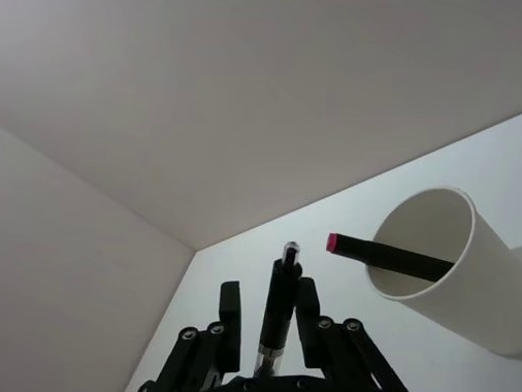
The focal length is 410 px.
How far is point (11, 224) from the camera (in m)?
0.798
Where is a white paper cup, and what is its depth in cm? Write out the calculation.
Pixel: (488, 301)
Edge pixels: (440, 324), (489, 226)
Apparent size = √((489 - 440)² + (324 - 226)²) = 110 px
Physical size ≈ 7.2 cm
Depth = focal length × physical size / apparent size = 410 × 7.2 / 110 = 26.8 cm
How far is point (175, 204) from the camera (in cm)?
85.2
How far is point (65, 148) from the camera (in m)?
0.821
